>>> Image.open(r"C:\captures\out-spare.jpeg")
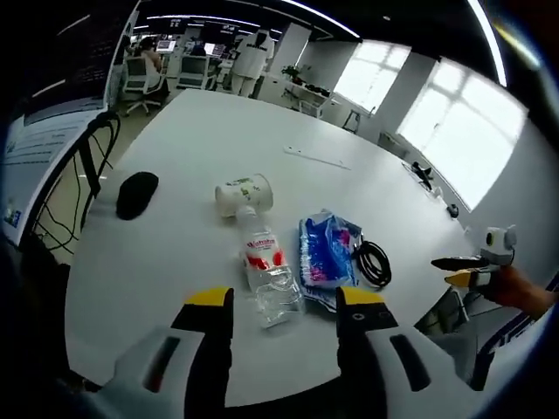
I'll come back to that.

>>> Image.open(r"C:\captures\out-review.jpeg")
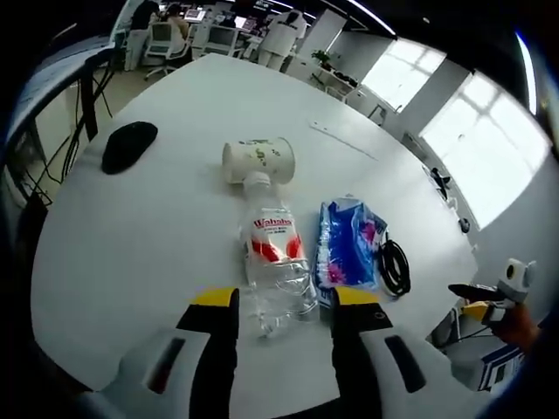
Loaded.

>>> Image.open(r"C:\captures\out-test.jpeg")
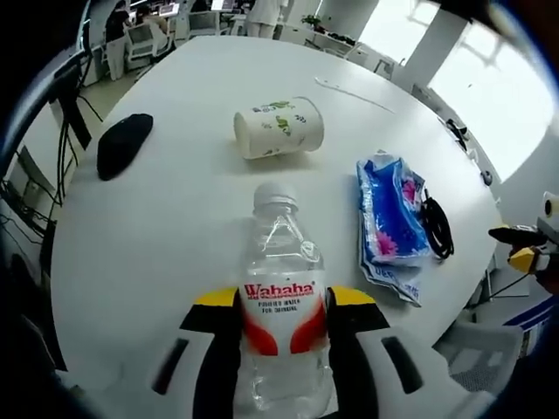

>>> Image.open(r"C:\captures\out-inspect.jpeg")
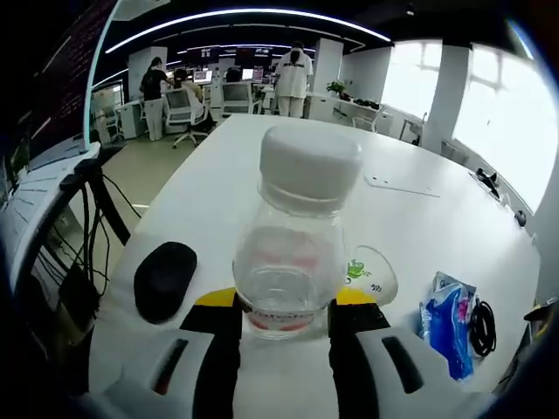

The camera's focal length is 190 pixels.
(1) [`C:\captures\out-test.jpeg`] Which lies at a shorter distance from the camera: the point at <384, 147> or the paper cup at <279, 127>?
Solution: the paper cup at <279, 127>
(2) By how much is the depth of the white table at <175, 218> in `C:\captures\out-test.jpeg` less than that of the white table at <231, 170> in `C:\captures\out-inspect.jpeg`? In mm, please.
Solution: 233 mm
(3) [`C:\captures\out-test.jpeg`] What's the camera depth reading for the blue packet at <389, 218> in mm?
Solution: roughly 186 mm
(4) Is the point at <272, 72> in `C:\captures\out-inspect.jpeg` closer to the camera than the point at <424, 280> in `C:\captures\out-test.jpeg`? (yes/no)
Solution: no
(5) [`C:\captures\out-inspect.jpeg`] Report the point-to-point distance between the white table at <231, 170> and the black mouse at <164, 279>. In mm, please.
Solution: roughly 275 mm
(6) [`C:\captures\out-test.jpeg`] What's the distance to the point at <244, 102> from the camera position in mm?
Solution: roughly 256 mm
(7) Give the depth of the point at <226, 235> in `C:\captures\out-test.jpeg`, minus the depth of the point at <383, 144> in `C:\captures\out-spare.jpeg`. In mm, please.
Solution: -1993 mm
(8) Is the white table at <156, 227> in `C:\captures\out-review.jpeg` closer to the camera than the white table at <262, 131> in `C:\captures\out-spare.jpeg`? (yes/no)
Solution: yes
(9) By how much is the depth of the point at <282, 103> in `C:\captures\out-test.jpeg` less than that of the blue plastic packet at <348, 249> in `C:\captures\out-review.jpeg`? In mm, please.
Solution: 53 mm
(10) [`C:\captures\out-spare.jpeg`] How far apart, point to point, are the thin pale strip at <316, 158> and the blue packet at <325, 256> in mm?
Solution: roughly 414 mm
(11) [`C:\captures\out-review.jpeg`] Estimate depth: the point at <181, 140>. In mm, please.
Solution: roughly 241 mm
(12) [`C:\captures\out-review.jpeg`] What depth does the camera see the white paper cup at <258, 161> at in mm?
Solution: roughly 213 mm
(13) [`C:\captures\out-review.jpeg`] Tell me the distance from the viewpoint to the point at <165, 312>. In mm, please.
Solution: roughly 122 mm
